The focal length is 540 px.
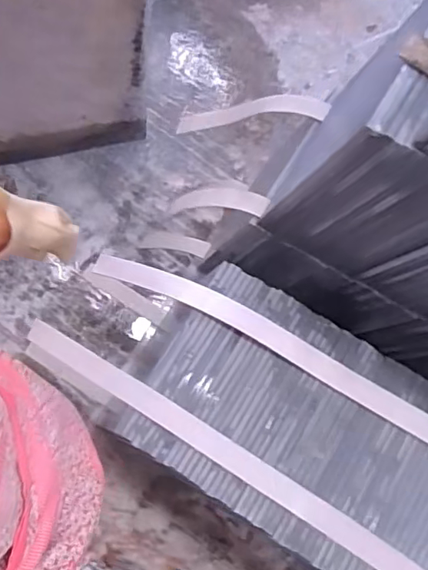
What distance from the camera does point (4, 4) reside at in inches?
36.22

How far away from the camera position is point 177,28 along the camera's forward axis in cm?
148.4

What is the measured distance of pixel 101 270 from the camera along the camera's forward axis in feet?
3.009

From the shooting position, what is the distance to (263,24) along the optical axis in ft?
4.919

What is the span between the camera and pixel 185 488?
105.5 cm

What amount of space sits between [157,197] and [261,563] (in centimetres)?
87.9

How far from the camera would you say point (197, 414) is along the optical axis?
784mm

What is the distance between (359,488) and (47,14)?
0.940 meters

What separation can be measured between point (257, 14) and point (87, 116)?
22.03 inches

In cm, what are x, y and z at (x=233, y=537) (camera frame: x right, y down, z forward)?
(3.1, 50.3, 106.1)

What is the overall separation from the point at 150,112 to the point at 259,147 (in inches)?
11.83

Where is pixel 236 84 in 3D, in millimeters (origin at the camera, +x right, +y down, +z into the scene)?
(44, -531, 1497)

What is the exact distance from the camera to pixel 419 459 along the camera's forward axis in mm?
807

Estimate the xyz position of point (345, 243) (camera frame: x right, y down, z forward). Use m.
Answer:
(0.175, -0.056, 0.796)

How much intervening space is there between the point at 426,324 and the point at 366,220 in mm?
240

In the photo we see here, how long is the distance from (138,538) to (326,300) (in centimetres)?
58.7

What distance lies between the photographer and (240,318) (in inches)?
32.42

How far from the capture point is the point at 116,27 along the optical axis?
1.034 m
